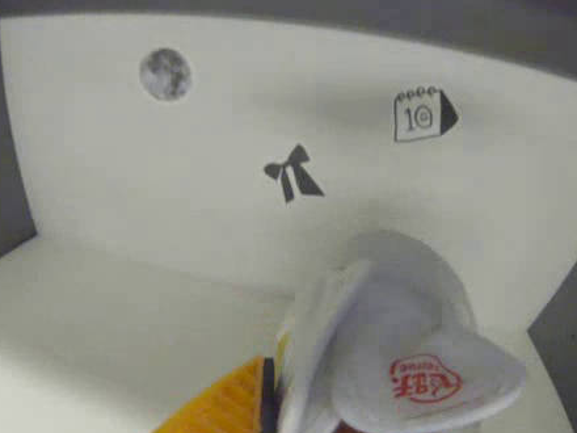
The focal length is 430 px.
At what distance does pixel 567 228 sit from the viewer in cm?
26.3

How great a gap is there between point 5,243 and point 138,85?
0.225 metres

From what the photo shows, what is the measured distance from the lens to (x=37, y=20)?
0.242 meters

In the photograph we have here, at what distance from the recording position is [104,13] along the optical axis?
233 millimetres

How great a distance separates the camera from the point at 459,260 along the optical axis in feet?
0.977

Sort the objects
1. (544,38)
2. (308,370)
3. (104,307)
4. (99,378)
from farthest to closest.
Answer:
(104,307)
(99,378)
(544,38)
(308,370)

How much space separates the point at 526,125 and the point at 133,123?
269 mm

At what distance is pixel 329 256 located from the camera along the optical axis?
31.9 centimetres

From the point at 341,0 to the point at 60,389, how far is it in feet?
1.044

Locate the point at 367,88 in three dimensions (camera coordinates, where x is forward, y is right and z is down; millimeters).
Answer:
(237, 48, -86)

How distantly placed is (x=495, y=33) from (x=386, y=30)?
0.214 feet

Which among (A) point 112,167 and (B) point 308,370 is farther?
(A) point 112,167

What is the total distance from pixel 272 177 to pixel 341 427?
20.9cm

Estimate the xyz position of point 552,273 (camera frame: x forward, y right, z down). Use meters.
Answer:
(0.289, 0.214, 0.055)

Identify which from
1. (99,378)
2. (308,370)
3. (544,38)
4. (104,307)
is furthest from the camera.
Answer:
(104,307)

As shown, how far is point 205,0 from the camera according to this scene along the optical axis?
220 mm

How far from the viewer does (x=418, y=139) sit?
24.9 cm

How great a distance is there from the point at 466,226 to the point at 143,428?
0.259m

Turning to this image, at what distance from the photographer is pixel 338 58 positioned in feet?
0.751

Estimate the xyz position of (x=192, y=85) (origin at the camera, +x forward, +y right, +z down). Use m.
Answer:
(0.257, -0.063, -0.096)

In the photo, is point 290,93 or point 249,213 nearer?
point 290,93

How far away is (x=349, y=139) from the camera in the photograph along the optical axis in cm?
25.9

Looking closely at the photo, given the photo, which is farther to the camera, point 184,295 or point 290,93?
point 184,295
